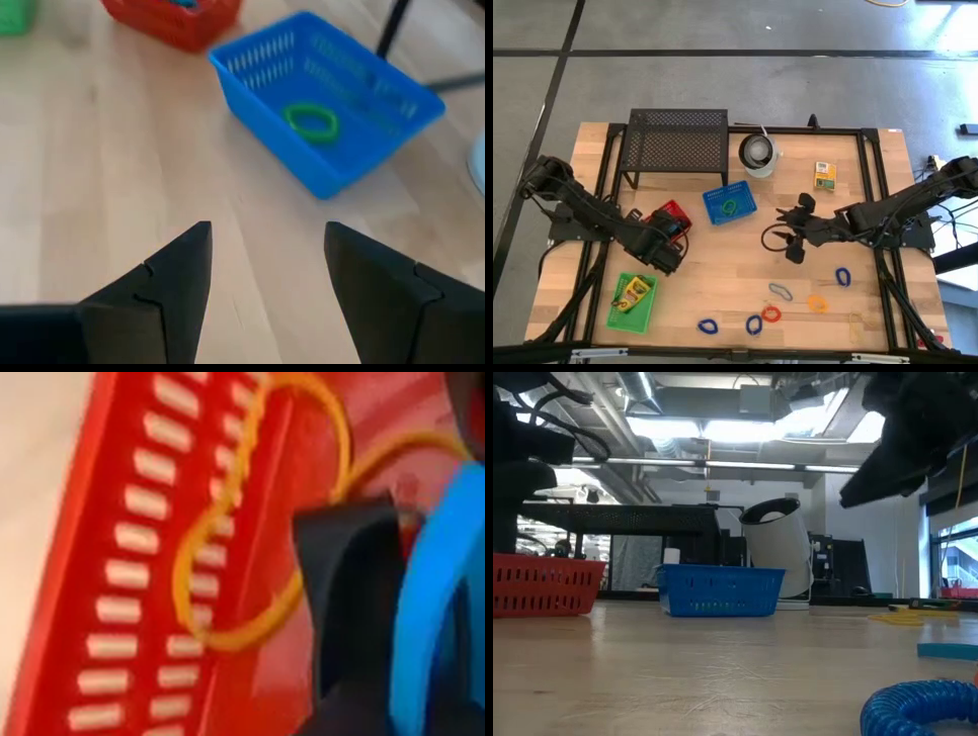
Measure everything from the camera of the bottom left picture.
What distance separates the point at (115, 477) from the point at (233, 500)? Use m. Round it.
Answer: 0.04m
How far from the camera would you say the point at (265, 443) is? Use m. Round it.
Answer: 0.17m
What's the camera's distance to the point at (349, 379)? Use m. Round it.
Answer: 0.17m
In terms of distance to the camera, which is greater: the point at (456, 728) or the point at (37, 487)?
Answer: the point at (37, 487)
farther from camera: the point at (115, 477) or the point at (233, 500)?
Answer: the point at (233, 500)
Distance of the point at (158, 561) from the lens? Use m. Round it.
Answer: 0.15m
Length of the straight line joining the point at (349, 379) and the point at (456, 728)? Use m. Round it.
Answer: 0.11m
